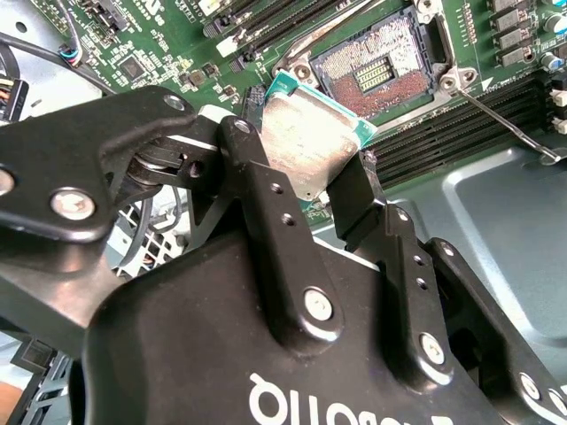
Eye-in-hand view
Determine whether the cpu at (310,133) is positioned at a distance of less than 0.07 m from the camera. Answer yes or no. no
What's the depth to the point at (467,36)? 0.186 m
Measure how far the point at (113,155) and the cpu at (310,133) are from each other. 0.085 m
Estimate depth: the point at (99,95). 0.221 m
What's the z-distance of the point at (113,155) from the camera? 0.081 m
